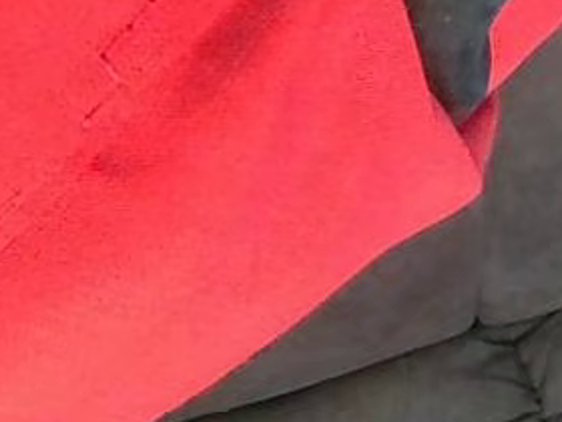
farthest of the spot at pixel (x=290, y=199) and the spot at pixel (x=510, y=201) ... The spot at pixel (x=510, y=201)
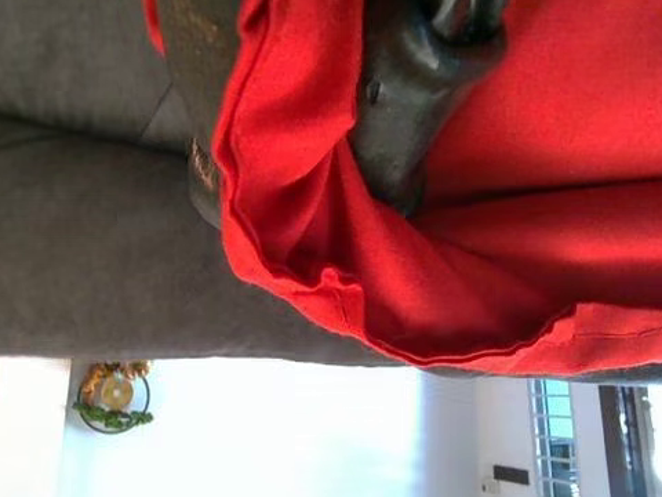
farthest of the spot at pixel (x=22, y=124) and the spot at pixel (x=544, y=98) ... The spot at pixel (x=22, y=124)
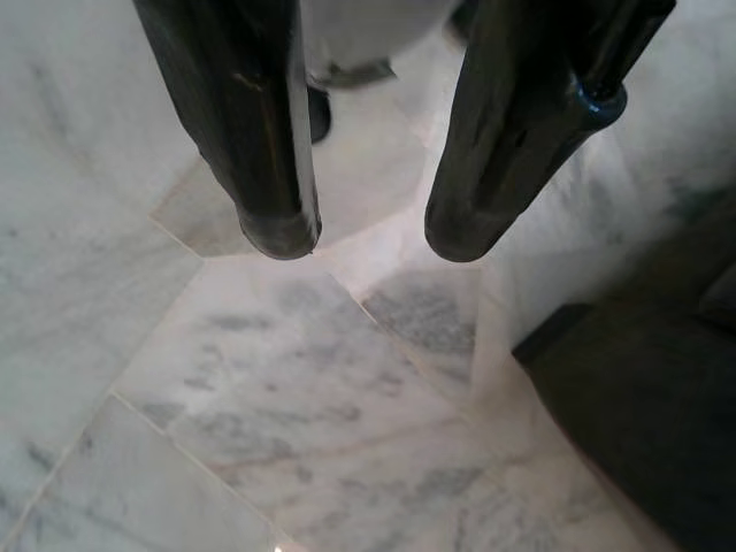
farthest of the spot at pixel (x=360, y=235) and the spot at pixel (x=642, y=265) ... The spot at pixel (x=642, y=265)
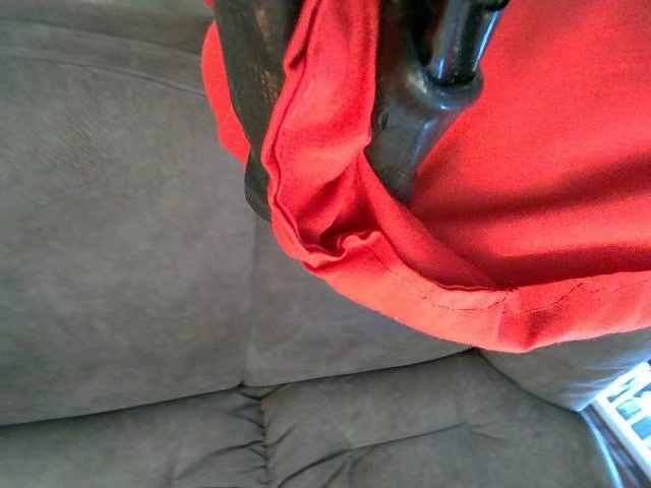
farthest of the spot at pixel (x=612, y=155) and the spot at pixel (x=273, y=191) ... The spot at pixel (x=612, y=155)
